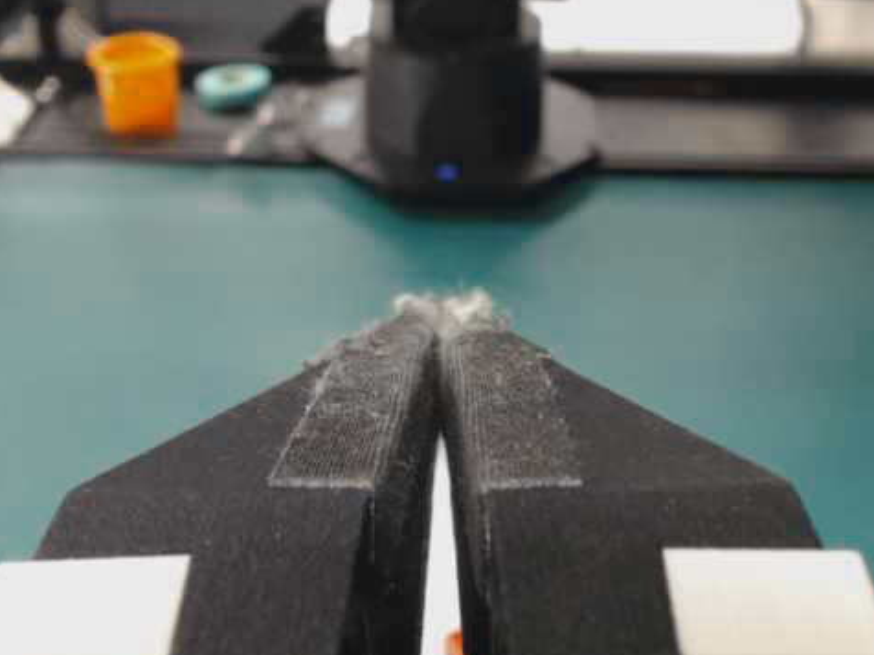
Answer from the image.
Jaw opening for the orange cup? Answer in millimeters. 56
